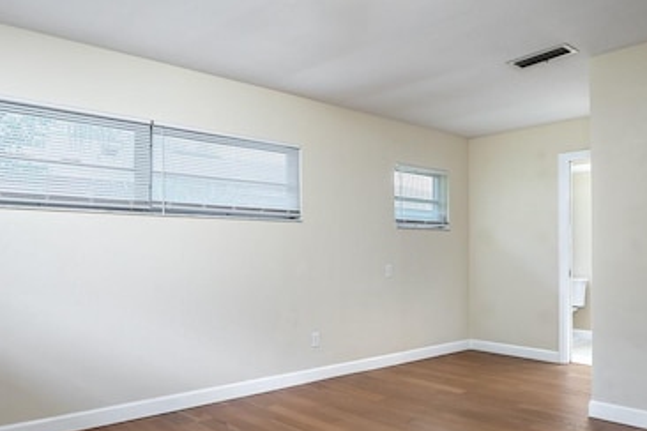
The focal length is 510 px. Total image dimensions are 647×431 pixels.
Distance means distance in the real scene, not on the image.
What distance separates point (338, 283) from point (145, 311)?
1865 millimetres

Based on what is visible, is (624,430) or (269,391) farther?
(269,391)

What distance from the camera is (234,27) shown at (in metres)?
3.16

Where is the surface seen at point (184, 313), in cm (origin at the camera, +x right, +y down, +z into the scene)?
(-103, 73, 369)

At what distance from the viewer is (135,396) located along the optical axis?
3.41 meters

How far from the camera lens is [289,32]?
325 cm

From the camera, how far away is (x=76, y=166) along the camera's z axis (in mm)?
3285

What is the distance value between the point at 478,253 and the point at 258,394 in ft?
10.8

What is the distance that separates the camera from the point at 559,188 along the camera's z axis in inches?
215

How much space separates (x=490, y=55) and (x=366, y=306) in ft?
8.22

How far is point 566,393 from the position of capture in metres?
4.22

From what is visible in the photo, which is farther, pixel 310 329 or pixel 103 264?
pixel 310 329

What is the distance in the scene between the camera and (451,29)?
3.25m

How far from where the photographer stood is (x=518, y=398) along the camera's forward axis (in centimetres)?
406

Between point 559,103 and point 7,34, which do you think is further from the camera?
point 559,103

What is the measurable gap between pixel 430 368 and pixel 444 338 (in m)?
0.82

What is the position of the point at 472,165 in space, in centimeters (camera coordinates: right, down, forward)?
(177, -59, 623)

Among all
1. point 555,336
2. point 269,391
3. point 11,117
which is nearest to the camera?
point 11,117

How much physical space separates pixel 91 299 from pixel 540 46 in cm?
342

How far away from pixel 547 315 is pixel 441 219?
1.49 meters

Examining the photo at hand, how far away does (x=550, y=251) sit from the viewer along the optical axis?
549 cm

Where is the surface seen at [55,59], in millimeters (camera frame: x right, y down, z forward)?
(-1721, -997, 3227)

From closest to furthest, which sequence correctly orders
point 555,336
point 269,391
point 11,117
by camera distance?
1. point 11,117
2. point 269,391
3. point 555,336
